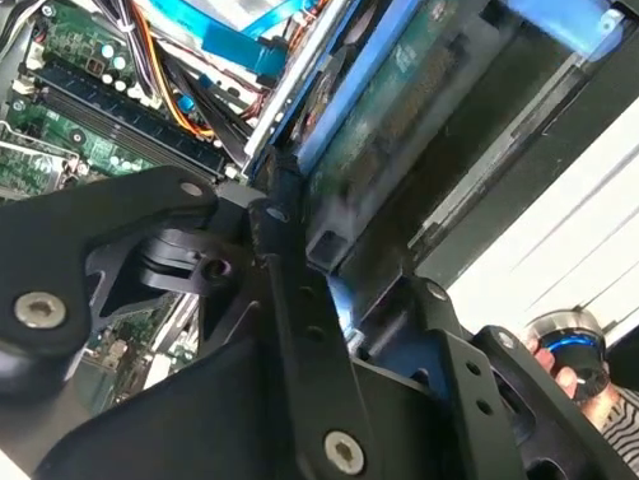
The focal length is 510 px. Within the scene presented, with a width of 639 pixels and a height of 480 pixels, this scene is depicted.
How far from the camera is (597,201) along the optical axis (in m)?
0.399

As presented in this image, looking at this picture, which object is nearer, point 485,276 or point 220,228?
point 220,228

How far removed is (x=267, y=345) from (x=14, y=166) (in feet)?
1.196

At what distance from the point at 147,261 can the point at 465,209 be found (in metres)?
0.143

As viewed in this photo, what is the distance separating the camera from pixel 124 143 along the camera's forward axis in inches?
13.24

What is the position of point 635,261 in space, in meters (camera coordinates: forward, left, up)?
(0.429, -0.262, -0.018)

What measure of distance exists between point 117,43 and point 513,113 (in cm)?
25.0

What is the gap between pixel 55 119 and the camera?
0.343 meters

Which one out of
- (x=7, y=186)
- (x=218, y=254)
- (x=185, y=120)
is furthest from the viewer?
(x=7, y=186)

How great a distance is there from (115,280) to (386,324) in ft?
0.206

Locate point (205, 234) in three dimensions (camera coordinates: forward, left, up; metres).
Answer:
(0.102, 0.023, 0.001)

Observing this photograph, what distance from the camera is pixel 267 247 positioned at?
102 mm

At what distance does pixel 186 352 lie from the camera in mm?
463

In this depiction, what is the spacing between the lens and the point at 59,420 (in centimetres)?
6.3

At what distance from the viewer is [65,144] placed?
1.159 feet

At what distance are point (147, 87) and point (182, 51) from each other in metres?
0.032

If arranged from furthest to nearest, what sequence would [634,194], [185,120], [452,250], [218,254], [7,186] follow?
[634,194] → [7,186] → [185,120] → [452,250] → [218,254]

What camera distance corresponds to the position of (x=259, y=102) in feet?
0.920

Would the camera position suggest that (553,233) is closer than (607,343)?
Yes

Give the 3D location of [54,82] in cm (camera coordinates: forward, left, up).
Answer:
(30.0, 16.4, 9.7)

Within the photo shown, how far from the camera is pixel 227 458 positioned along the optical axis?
63 mm

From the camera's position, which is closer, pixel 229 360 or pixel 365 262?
pixel 229 360

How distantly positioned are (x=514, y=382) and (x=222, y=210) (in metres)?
0.073
